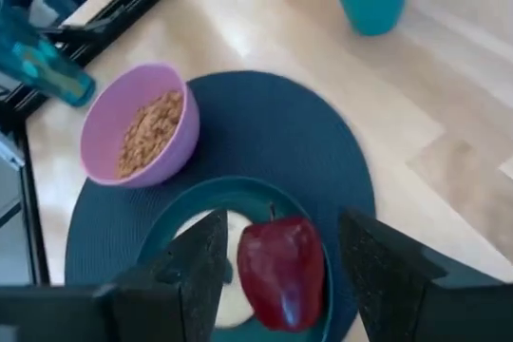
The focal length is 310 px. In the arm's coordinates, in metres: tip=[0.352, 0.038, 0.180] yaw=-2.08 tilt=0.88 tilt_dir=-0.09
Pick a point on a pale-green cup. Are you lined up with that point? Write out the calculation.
Pale-green cup: pixel (372, 14)
Where the gripper would land, going straight down: (360, 272)
Gap right in the image ≈ 0.051 m
Gap up in the image ≈ 0.246 m
Image right, in the arm's axes = (cos(yaw), sin(yaw)) = (cos(-2.08), sin(-2.08)) = (-0.487, -0.873)
Image up, in the arm's axes = (-sin(yaw), cos(yaw)) = (0.873, -0.487)
Move = gap right × image right + gap up × image up = 0.051 × (-0.487, -0.873) + 0.246 × (0.873, -0.487) = (0.190, -0.164) m
Goal = tip + move = (0.352, 0.038) + (0.190, -0.164) = (0.542, -0.126) m
Distance to move = √(0.190² + (-0.164)²) = 0.251 m
Lined up (within 0.02 m)? 0.251 ≥ 0.02, so no
